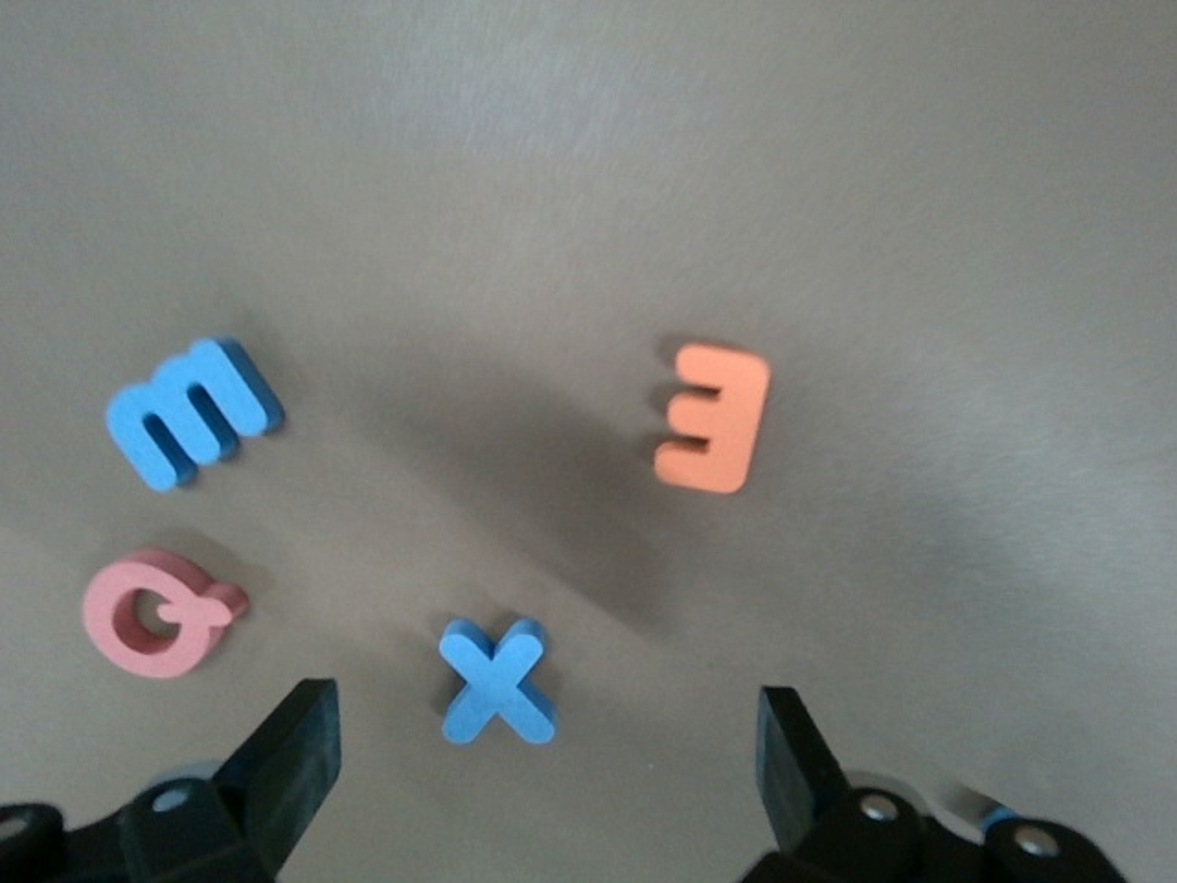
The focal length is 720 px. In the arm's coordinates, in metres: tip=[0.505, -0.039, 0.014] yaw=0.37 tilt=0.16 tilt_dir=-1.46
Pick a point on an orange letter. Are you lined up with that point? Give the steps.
Orange letter: pixel (721, 414)
Spot straight below the gripper: (557, 668)
Gap right in the image ≈ 0.039 m
Gap up in the image ≈ 0.068 m
Image right, in the arm's axes = (cos(yaw), sin(yaw)) = (cos(0.37), sin(0.37)) = (0.932, 0.362)
Image up, in the arm's axes = (-sin(yaw), cos(yaw)) = (-0.362, 0.932)
Move = gap right × image right + gap up × image up = 0.039 × (0.932, 0.362) + 0.068 × (-0.362, 0.932) = (0.012, 0.077) m
Target = tip + move = (0.505, -0.039) + (0.012, 0.077) = (0.517, 0.038) m
Distance to move = √(0.012² + 0.077²) = 0.078 m
Lined up (within 0.02 m)? 0.078 ≥ 0.02, so no
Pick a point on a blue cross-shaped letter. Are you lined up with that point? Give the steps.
Blue cross-shaped letter: pixel (497, 688)
Spot straight below the gripper: (557, 668)
Gap right in the image ≈ -0.015 m
Gap up in the image ≈ -0.002 m
Image right, in the arm's axes = (cos(yaw), sin(yaw)) = (cos(0.37), sin(0.37)) = (0.932, 0.362)
Image up, in the arm's axes = (-sin(yaw), cos(yaw)) = (-0.362, 0.932)
Move = gap right × image right + gap up × image up = -0.015 × (0.932, 0.362) + (-0.002) × (-0.362, 0.932) = (-0.013, -0.007) m
Target = tip + move = (0.505, -0.039) + (-0.013, -0.007) = (0.492, -0.046) m
Distance to move = √((-0.013)² + (-0.007)²) = 0.015 m
Lined up (within 0.02 m)? 0.015 < 0.02, so yes
